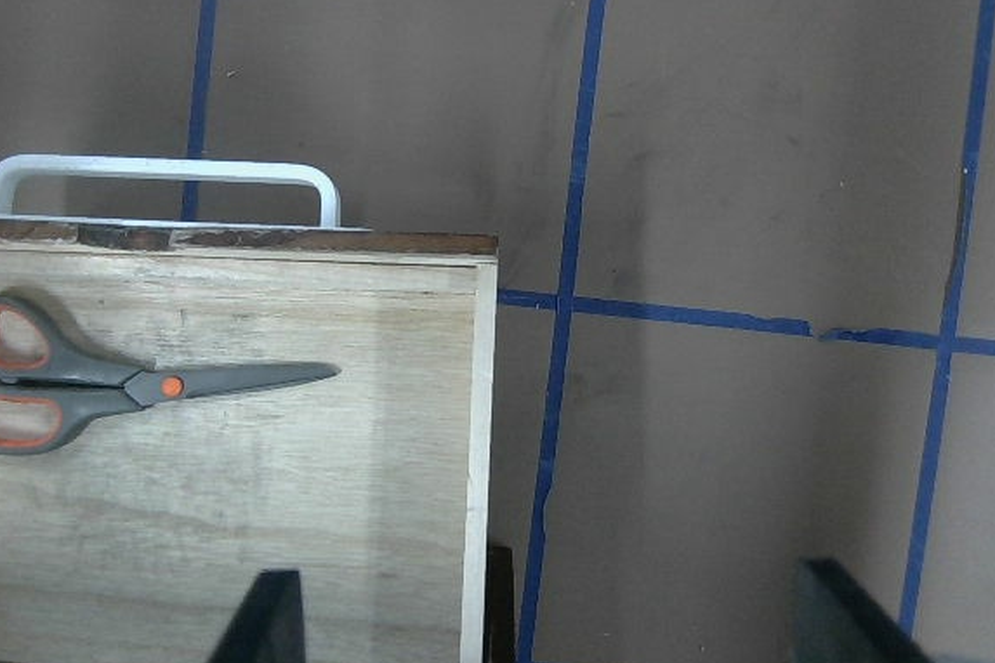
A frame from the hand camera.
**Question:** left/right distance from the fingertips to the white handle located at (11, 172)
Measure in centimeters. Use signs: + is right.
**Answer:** -24

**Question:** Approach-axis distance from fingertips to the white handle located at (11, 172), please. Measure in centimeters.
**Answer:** 23

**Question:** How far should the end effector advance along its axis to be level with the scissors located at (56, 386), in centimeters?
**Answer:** 24

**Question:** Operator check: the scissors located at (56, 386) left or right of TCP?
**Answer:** left

